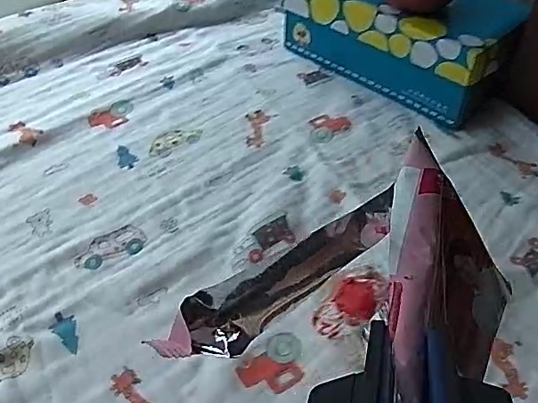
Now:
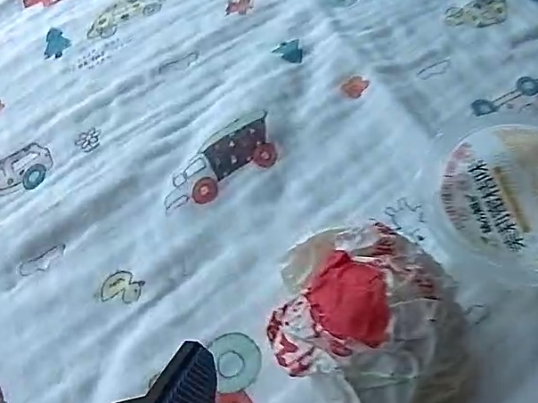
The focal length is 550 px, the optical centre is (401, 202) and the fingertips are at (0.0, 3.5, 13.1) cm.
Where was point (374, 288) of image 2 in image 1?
[369, 292]
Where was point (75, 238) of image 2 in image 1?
[174, 284]
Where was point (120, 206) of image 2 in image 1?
[202, 265]
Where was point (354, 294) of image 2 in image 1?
[360, 296]
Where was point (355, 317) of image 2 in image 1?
[362, 306]
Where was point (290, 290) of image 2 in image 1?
[320, 302]
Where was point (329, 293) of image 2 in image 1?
[346, 296]
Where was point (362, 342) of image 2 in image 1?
[367, 319]
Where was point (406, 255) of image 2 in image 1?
[382, 278]
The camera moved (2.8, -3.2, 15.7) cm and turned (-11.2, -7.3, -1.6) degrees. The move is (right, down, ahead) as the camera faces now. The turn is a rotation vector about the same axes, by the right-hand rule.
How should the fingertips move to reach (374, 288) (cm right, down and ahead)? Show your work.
Same point in image 1: (369, 292)
Lens distortion: small
Without the rotation = (369, 292) rotated by (11.2, 7.3, 1.6) degrees = (438, 184)
Parallax in y = 184 - 288 = -104 px
Pixels from centre = 184 - 202 = -18 px
Depth = (focal length × move down - pixels from centre × move ahead) / parallax = (550 × (-3.2) - (-18) × 15.7) / (-104) = (-1760 - (-282.6)) / (-104) = -1477.4 / (-104) = 14.2 cm
Right of the camera = (x - centre x) × depth / focal length = (374 - 401) × 14.2 / 550 = -0.7 cm
Down from the camera = (y - centre y) × depth / focal length = (288 - 202) × 14.2 / 550 = 2.2 cm
Offset = (right, down, depth) - fingertips = (-0.7, 2.2, 14.2) - (0.0, 3.5, 13.1) = (-0.7, -1.3, 1.1) cm
Would the fingertips close on that exact spot? maybe
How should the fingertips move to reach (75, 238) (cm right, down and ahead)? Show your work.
Same point in image 1: (174, 284)
Lens distortion: too large to triangulate
Estimated depth ≈ 19.1 cm
Right of the camera ≈ -13.0 cm
Down from the camera ≈ 1.5 cm
Offset = (right, down, depth) - fingertips = (-13.0, 1.5, 19.1) - (0.0, 3.5, 13.1) = (-13.0, -2.0, 6.0) cm
Would the fingertips close on that exact spot? no
